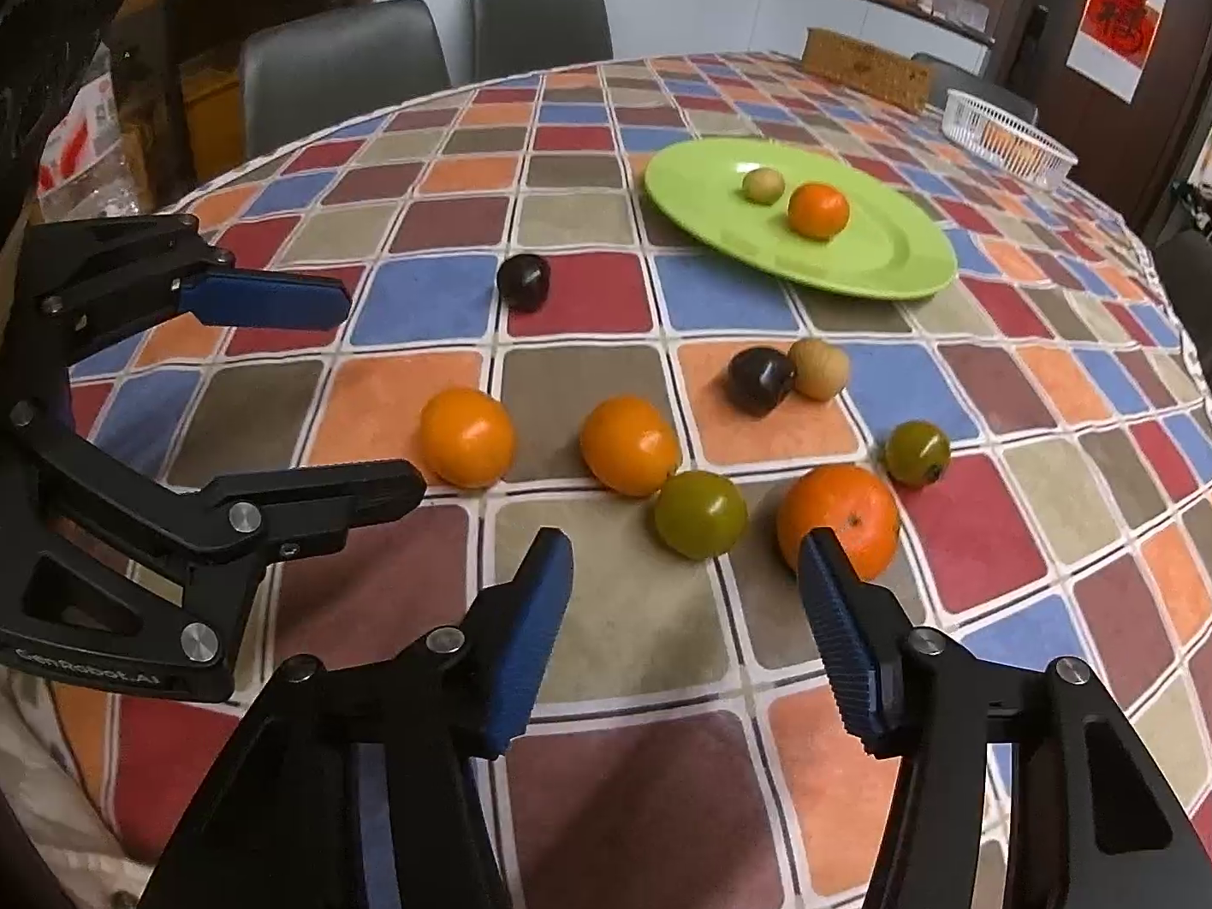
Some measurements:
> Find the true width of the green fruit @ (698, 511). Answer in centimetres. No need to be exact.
around 3 cm
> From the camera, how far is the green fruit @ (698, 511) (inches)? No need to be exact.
around 6 in
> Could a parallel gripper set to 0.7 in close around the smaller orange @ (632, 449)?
no
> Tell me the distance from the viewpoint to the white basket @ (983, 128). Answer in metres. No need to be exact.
around 0.68 m
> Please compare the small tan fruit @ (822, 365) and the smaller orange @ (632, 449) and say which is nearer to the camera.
the smaller orange
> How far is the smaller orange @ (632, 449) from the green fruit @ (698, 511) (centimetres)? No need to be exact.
around 3 cm
